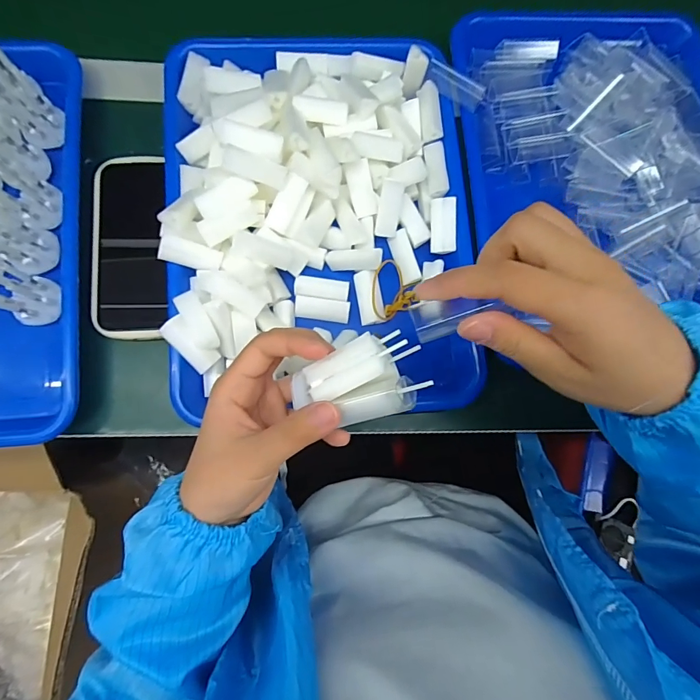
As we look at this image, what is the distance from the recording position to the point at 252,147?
0.300 m

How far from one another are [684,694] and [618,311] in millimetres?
170

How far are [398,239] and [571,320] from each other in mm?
201

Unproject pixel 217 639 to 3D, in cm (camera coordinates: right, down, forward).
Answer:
(-8.6, 18.8, 26.8)

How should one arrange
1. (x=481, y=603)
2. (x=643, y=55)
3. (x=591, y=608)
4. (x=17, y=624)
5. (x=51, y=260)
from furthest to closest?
(x=17, y=624), (x=643, y=55), (x=51, y=260), (x=481, y=603), (x=591, y=608)

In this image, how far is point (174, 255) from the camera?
1.047 ft

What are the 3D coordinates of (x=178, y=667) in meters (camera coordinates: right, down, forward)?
(-0.104, 0.192, 0.250)

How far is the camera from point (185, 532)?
9.29 inches

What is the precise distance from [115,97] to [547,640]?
531 mm

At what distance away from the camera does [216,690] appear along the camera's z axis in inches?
9.69

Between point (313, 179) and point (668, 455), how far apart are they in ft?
0.985

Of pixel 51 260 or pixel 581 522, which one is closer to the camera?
pixel 51 260

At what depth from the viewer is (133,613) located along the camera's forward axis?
24.5cm

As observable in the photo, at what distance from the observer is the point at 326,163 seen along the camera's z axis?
0.331 meters

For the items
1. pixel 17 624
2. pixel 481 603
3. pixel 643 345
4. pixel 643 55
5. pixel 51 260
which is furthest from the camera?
pixel 17 624

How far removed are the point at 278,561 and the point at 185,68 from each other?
413 millimetres

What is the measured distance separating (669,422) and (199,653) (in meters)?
0.300

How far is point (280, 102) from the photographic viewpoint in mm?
338

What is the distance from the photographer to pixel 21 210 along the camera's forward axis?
12.83 inches

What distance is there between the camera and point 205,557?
0.235 metres

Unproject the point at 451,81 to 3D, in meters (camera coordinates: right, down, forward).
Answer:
(0.091, -0.241, 0.371)

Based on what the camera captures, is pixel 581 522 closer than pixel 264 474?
No
